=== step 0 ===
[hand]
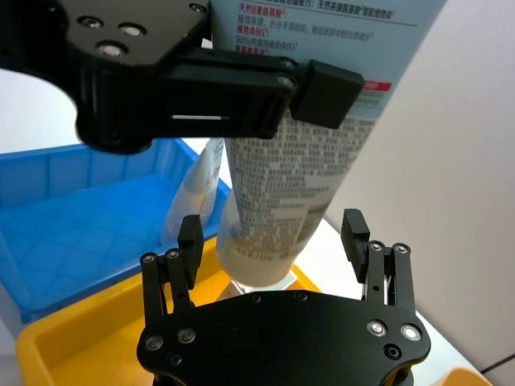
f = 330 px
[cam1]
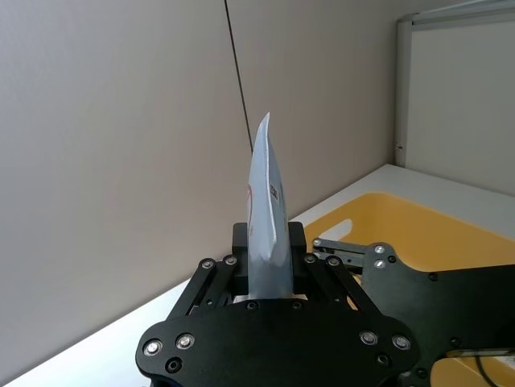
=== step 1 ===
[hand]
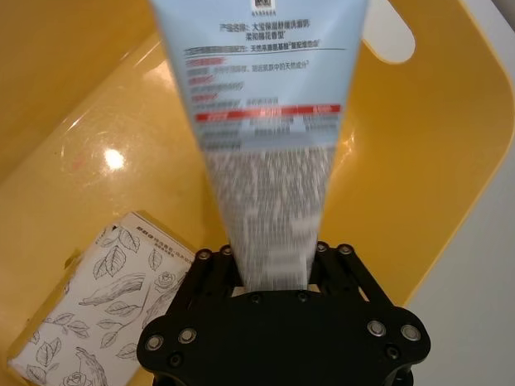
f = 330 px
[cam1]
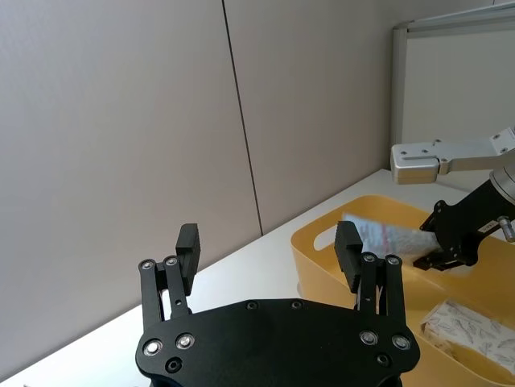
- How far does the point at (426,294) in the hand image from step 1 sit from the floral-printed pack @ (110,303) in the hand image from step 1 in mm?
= 234
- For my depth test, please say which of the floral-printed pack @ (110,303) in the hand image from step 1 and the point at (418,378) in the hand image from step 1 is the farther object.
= point at (418,378) in the hand image from step 1
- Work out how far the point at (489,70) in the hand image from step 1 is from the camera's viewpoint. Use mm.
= 150
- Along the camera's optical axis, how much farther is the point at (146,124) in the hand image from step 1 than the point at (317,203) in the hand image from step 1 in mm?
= 102
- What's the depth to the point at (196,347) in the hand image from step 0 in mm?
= 101
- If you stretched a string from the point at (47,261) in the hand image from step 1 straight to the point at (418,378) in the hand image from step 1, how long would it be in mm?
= 291
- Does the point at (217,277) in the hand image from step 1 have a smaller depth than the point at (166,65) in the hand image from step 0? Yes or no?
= No
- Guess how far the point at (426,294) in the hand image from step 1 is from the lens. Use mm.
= 262
